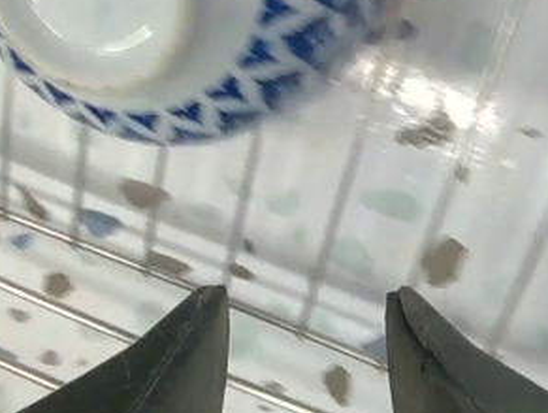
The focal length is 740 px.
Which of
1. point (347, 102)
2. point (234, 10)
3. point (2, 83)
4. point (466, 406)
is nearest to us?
point (466, 406)

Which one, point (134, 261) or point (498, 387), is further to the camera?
point (134, 261)

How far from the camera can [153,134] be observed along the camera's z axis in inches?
7.52

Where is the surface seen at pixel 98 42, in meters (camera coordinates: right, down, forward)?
(-0.039, -0.037, 0.169)

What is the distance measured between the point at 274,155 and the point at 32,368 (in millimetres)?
172

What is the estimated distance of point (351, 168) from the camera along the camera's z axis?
0.25 meters

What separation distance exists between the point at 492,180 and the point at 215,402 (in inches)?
5.53

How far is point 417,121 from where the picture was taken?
9.32 inches

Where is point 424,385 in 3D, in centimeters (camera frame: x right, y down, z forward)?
(2.0, 2.3, 9.6)

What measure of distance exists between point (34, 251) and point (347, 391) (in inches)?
5.65

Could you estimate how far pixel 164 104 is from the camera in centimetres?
17.9

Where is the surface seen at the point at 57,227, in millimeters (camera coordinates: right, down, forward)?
(-89, 9, 309)

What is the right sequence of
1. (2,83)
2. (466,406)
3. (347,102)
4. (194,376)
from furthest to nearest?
1. (2,83)
2. (347,102)
3. (194,376)
4. (466,406)

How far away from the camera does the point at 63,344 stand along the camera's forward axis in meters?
0.34

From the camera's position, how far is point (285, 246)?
0.27 metres

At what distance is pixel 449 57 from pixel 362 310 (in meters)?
0.10

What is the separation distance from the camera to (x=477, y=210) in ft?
0.79

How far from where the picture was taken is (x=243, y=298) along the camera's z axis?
291mm

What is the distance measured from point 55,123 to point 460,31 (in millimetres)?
156

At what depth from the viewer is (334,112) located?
245 mm

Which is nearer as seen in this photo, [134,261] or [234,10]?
[234,10]

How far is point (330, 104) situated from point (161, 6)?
93 mm

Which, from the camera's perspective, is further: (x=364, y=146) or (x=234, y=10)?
(x=364, y=146)
